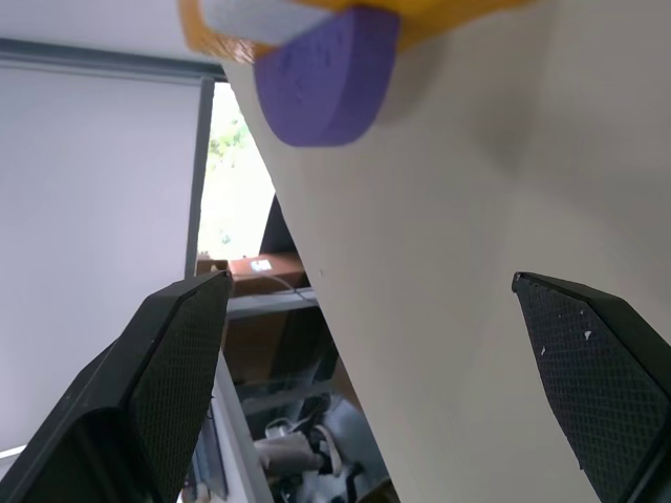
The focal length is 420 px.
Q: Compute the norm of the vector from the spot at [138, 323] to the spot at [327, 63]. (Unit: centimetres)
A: 14.1 cm
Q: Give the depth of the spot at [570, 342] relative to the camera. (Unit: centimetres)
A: 8.0 cm
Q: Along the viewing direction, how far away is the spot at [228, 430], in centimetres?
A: 85.6 cm
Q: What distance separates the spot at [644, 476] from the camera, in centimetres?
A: 6.2 cm
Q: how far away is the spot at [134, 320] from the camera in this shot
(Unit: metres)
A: 0.072 m
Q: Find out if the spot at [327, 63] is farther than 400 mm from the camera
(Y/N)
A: N
